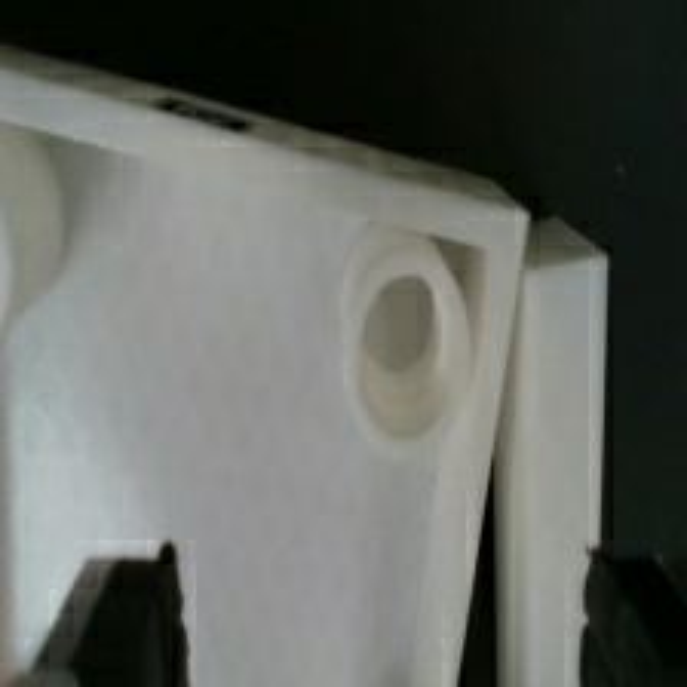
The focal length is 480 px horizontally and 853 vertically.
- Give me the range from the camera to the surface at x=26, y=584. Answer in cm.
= 16.3
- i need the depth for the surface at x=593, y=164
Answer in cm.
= 14.7
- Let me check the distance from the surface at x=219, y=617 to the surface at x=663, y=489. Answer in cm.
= 15.5
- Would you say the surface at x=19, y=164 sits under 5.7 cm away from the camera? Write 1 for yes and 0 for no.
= 0
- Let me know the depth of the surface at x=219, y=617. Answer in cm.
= 16.9
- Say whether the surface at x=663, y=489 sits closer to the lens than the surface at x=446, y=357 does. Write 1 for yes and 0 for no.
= 0
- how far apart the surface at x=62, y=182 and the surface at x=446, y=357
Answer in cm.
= 11.3
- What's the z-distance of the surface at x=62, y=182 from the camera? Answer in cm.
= 14.1
